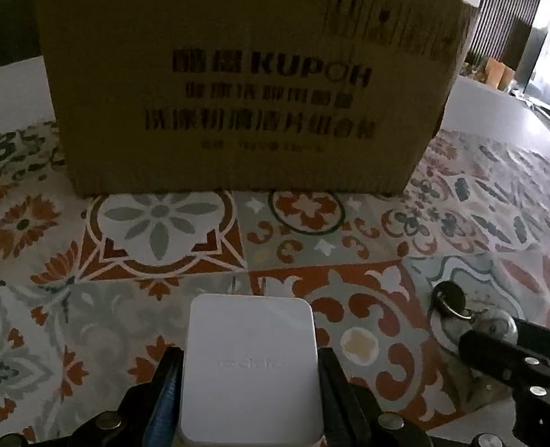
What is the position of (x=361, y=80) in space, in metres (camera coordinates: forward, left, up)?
(0.174, -0.048, 0.079)

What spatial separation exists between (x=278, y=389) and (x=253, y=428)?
0.047 feet

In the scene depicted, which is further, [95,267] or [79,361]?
[95,267]

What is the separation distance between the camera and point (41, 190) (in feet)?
0.656

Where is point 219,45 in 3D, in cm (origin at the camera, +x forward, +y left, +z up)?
(14.8, 2.4, 8.6)

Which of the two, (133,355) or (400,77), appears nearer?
(133,355)

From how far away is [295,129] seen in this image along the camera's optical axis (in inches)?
7.57

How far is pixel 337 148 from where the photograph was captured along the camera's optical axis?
20.7 cm

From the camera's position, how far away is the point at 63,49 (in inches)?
5.05

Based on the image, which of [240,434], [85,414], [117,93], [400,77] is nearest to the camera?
[240,434]

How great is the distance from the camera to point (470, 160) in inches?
12.96

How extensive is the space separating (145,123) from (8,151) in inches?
6.76

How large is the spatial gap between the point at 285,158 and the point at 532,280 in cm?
20.9

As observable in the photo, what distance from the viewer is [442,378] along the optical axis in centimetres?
14.7

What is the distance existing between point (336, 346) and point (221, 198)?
0.113 meters

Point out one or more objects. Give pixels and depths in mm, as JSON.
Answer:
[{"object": "white charger", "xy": [249, 374], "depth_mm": 97}]

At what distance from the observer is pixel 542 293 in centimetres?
20.5

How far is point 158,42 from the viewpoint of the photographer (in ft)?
0.460
